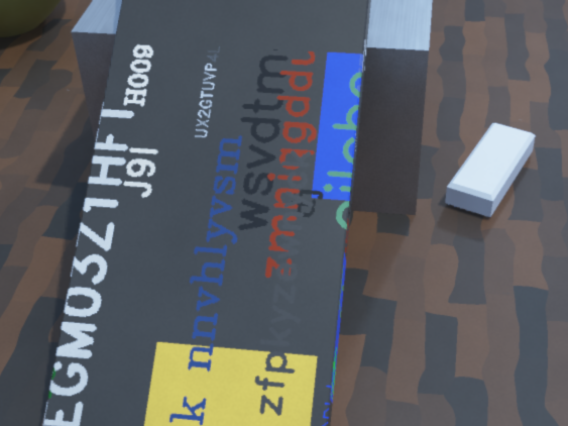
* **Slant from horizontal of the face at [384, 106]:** 90 deg
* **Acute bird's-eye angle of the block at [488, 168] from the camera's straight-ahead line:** 32 deg
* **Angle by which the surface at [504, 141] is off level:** 0 deg
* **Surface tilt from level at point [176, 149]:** 32 deg
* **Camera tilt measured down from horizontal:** 39 deg
